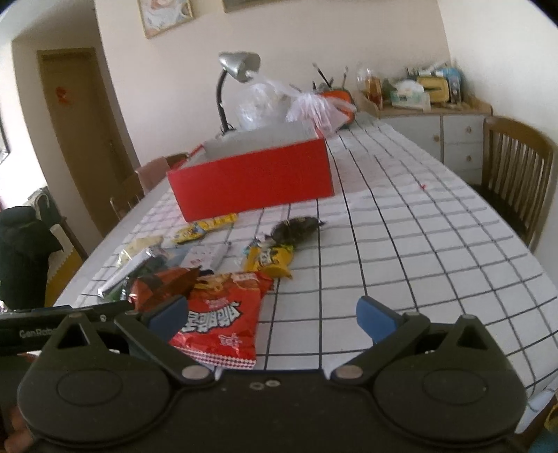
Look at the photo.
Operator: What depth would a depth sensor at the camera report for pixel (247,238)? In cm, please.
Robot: approx. 38 centimetres
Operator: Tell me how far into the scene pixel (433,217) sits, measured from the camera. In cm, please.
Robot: approx. 31 centimetres
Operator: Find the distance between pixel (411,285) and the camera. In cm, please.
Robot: approx. 23 centimetres
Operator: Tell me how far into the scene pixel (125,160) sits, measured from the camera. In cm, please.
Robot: approx. 248 centimetres
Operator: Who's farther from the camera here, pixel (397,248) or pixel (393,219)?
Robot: pixel (393,219)
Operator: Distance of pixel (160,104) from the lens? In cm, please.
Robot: approx. 116 centimetres
